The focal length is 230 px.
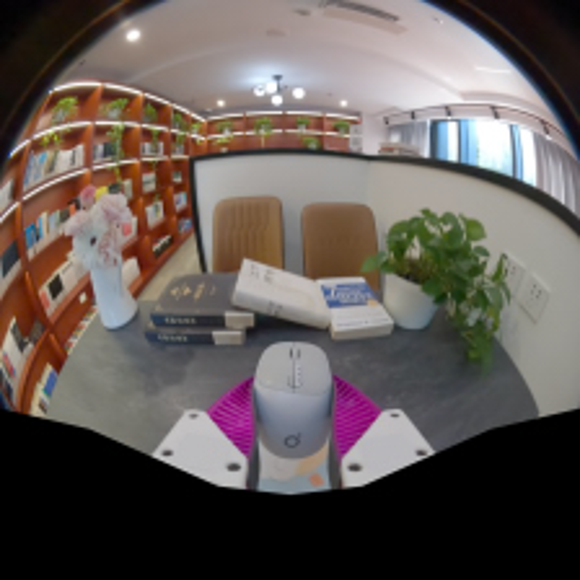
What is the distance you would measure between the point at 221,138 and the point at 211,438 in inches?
192.16

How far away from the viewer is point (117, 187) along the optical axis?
4.984ft

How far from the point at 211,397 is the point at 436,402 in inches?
15.93

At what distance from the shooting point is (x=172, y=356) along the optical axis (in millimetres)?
412

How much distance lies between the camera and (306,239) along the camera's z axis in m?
1.026

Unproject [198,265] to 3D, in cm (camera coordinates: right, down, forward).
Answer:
(-114.1, -29.4, 261.9)

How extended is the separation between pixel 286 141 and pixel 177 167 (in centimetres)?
219.3

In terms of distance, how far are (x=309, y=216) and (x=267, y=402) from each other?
3.230 ft

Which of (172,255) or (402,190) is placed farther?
(172,255)

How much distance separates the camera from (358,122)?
345.1 cm

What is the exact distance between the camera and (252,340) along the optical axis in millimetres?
465

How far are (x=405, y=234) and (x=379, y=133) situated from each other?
4646 millimetres

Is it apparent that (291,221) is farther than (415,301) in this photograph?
Yes

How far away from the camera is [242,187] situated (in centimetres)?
127.0

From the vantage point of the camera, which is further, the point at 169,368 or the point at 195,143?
the point at 195,143

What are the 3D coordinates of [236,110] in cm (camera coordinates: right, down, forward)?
(-105.9, -352.1, 328.4)

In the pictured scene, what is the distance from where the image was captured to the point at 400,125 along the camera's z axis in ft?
9.721

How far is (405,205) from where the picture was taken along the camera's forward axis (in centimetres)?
92.5

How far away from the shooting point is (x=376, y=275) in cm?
112.5

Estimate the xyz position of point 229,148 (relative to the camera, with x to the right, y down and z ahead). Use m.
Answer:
(-1.233, -2.806, 3.772)

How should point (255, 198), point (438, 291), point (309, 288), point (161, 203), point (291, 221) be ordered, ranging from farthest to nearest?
1. point (161, 203)
2. point (291, 221)
3. point (255, 198)
4. point (309, 288)
5. point (438, 291)

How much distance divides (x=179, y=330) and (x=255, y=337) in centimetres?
16.5

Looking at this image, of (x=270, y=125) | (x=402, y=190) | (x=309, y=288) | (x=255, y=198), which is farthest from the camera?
(x=270, y=125)
